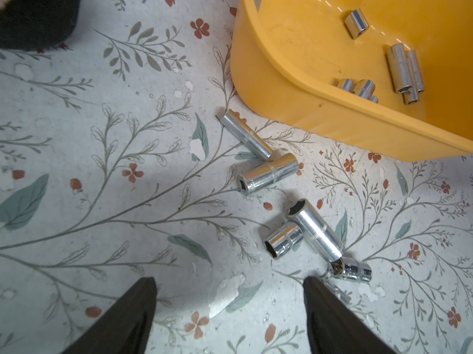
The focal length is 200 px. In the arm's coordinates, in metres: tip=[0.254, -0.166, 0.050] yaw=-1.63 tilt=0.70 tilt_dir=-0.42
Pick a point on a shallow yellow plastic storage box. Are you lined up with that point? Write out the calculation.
Shallow yellow plastic storage box: at (295, 49)
Going straight down, the gripper lands at: (215, 265)
Error right in the picture: about 0.071 m
Error up in the picture: about 0.171 m
Picture right, in the arm's axes = (cos(yaw), sin(yaw)) = (cos(-1.63), sin(-1.63)) = (-0.059, -0.998)
Picture up, in the arm's axes = (-sin(yaw), cos(yaw)) = (0.998, -0.059)
Move = error right * picture right + error up * picture up = 0.071 * (-0.059, -0.998) + 0.171 * (0.998, -0.059) = (0.166, -0.081) m
Target = tip + move = (0.254, -0.166) + (0.166, -0.081) = (0.420, -0.247) m
Length of the move = sqrt(0.166^2 + (-0.081)^2) = 0.185 m
Lined up (within 0.02 m)? 0.185 >= 0.02, so no
